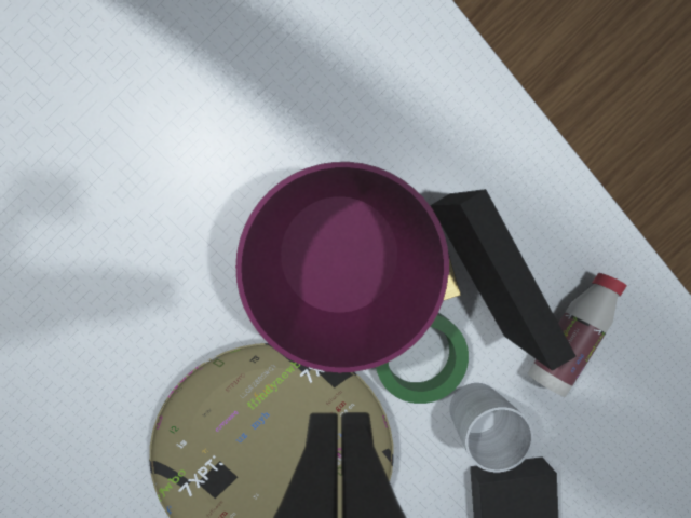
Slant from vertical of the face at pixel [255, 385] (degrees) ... 90
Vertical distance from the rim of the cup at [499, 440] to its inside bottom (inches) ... 2.4
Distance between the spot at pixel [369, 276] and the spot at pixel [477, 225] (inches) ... 5.5
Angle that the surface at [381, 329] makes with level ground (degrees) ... 80
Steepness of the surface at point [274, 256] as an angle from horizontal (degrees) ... 66
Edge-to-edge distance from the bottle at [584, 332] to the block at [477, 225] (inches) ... 1.0
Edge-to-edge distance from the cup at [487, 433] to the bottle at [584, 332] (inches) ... 1.5
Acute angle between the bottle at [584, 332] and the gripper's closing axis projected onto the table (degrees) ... 61
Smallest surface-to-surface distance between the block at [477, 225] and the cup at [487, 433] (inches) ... 2.3
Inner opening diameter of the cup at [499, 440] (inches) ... 2.6
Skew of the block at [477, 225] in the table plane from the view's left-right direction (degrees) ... 59
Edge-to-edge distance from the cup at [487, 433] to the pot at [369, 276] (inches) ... 4.8
